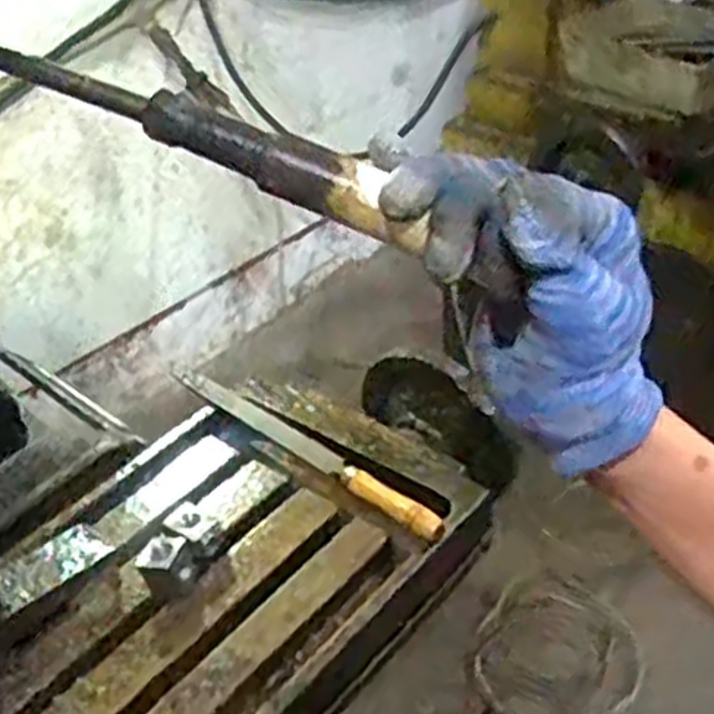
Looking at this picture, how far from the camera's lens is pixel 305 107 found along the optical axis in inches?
89.23

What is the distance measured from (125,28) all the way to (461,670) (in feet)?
4.433

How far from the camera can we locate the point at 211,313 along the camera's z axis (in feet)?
7.597

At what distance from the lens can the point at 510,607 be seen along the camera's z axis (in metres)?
1.534

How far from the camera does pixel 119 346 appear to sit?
6.876 feet

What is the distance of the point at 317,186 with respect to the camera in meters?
0.359

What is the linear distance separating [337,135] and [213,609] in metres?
1.906

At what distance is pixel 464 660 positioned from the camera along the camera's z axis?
1.517m

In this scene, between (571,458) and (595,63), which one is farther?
(595,63)

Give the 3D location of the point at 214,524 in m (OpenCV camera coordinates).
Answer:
(-0.096, 0.112, 0.622)

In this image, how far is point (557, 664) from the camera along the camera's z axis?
4.891 feet

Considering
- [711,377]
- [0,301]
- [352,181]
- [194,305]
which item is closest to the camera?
[352,181]

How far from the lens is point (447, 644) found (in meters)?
1.531

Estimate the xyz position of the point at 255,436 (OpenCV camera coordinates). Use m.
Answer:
(-0.079, 0.062, 0.728)

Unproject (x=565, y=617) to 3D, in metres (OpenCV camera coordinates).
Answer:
(0.339, 0.426, 1.506)

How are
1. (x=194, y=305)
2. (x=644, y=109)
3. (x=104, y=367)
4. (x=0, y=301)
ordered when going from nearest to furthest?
(x=644, y=109), (x=0, y=301), (x=104, y=367), (x=194, y=305)

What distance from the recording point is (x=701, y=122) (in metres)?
1.206

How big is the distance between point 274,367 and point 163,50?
2.857ft

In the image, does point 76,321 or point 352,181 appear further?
point 76,321

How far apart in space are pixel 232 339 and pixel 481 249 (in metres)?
2.056

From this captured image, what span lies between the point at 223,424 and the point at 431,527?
0.680ft

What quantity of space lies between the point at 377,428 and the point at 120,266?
130.5 cm

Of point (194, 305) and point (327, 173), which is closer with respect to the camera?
point (327, 173)
